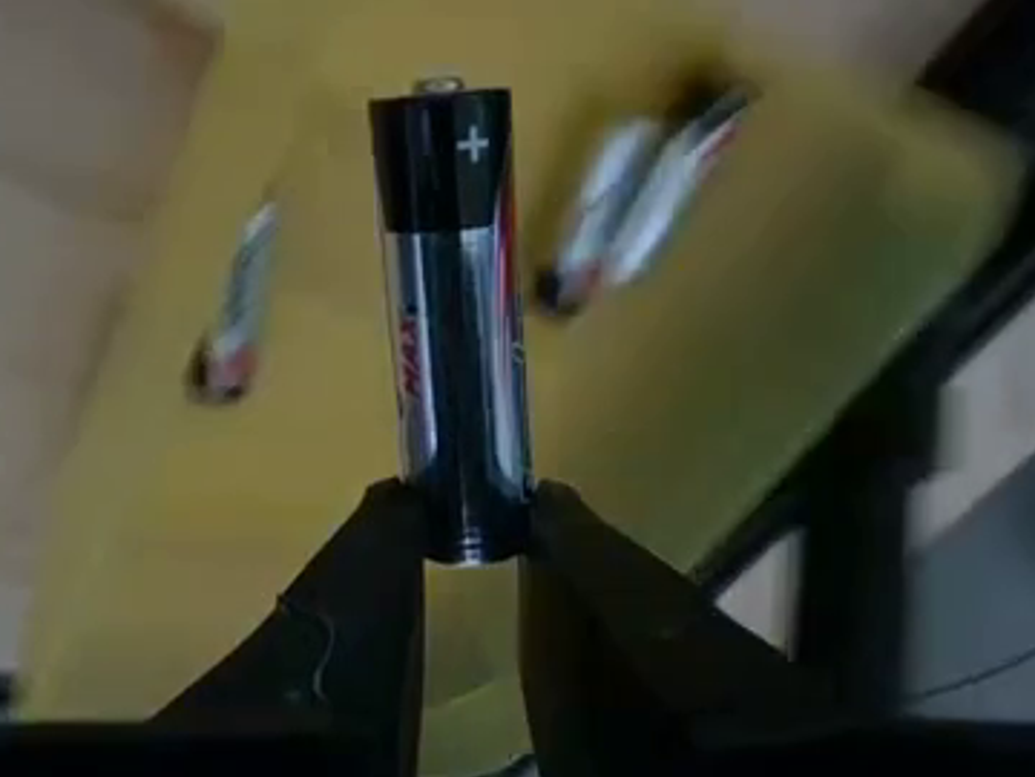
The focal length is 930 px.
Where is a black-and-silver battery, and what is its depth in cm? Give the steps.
Pixel: (449, 294)
Opposite edges: (438, 83), (467, 566)
Apparent size = sqrt((467 - 438)^2 + (566 - 83)^2) = 484 px
Actual size: about 4.8 cm
Depth = focal length * actual size / apparent size = 930 * 4.8 / 484 = 9.2 cm
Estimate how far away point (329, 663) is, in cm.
6.3
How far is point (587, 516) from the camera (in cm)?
9.1
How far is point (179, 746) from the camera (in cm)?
3.4
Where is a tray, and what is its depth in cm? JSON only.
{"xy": [288, 510], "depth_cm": 24.7}
